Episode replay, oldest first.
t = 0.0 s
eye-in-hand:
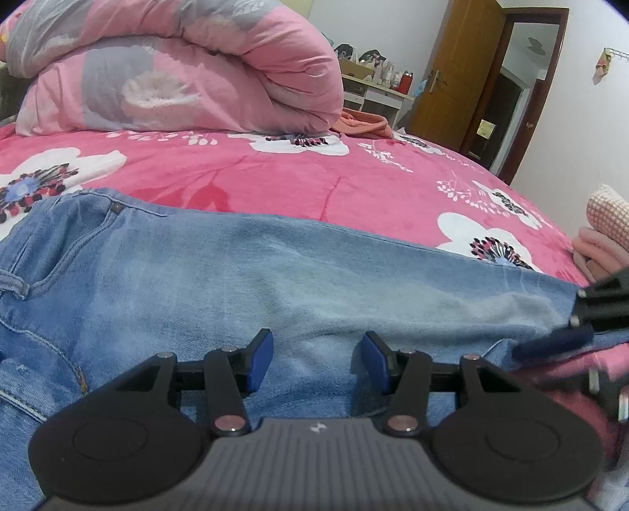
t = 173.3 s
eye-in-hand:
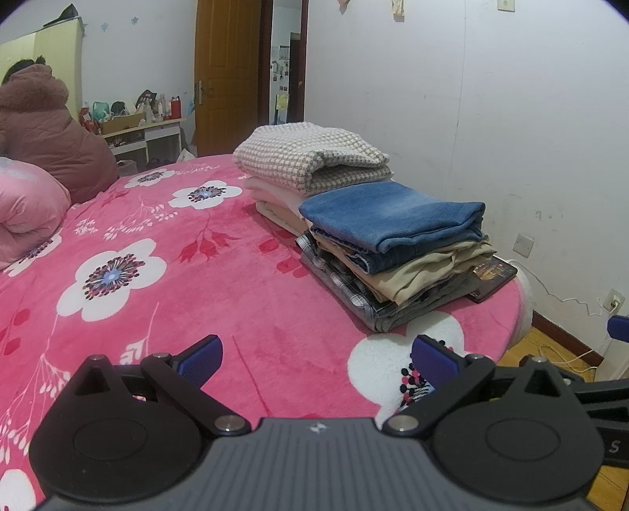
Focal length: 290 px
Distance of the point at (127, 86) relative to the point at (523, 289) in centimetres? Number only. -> 274.2
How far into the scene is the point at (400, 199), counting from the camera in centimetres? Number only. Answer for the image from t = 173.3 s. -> 46.6
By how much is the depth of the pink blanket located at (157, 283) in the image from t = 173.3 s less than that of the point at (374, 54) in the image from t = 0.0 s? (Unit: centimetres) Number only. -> 132.3
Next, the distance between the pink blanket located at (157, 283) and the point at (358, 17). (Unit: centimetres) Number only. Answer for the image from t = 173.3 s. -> 177.0
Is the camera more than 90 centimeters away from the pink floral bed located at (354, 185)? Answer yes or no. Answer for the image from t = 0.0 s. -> No.
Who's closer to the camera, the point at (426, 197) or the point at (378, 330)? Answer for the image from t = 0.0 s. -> point at (378, 330)
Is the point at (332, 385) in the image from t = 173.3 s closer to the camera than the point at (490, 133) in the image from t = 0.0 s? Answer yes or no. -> Yes.
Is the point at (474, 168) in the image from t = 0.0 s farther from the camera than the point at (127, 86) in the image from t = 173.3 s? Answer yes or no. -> No.
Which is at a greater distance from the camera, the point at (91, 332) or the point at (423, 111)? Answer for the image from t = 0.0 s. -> point at (423, 111)
